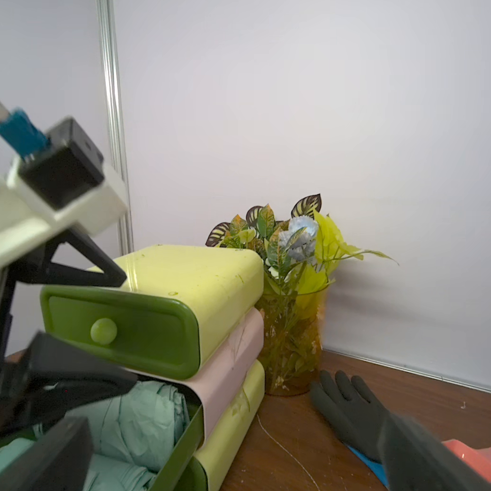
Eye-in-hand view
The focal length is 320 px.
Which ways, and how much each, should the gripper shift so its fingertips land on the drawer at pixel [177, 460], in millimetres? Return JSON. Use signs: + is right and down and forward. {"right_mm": -39, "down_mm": 185, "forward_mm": 110}
